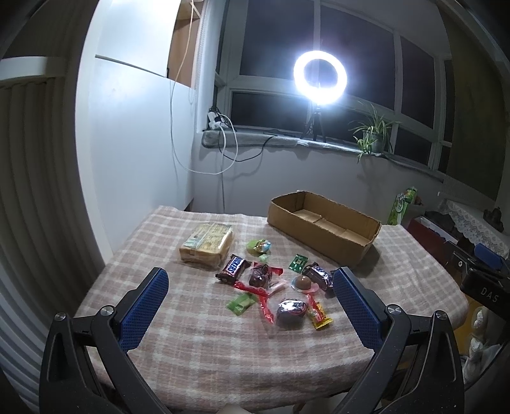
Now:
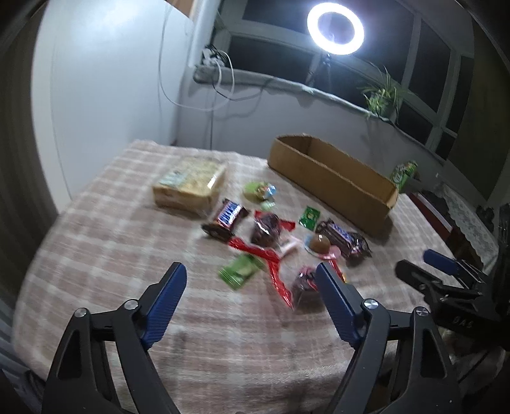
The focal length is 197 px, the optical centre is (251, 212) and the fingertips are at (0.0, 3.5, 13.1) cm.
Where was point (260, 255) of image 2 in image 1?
[254, 293]
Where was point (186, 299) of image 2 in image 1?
[204, 320]
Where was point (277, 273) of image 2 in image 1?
[266, 304]
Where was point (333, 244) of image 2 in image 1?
[314, 282]
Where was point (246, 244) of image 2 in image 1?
[245, 285]
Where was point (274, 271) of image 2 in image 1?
[264, 303]
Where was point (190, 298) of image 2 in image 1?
[208, 320]
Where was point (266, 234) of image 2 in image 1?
[258, 278]
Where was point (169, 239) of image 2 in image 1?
[193, 284]
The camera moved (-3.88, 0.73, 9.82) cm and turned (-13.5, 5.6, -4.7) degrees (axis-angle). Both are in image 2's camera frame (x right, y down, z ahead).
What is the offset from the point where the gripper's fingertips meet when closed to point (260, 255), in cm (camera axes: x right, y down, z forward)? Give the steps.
Match in image 1: (254, 293)
Lens distortion: small
With the camera's turn undone = (254, 293) rotated by (13.5, -5.6, 4.7) degrees = (231, 242)
Shift in x = 231 − 260 = -29 px
Pixels from centre = 231 − 251 = -20 px
Depth = (focal length × move right − pixels from centre × move ahead) ÷ shift = (197 × (-3.88) − (-20) × 9.82) ÷ (-29) = (-764.36 − (-196.4)) ÷ (-29) = -567.96 ÷ (-29) = 19.6 cm
Right of the camera ≈ 1.0 cm
Down from the camera ≈ 4.4 cm
Offset = (right, down, depth) − fingertips = (1.0, 4.4, 19.6) − (0.0, 3.5, 13.1) = (1.0, 0.9, 6.5) cm
Would the fingertips close on that exact spot? no
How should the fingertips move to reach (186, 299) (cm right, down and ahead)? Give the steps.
Match in image 1: (204, 320)
Lens distortion: too large to triangulate
Depth ≈ 15.6 cm
Right of the camera ≈ -5.8 cm
Down from the camera ≈ 7.8 cm
Offset = (right, down, depth) − fingertips = (-5.8, 7.8, 15.6) − (0.0, 3.5, 13.1) = (-5.8, 4.3, 2.5) cm
Would the fingertips close on that exact spot? no
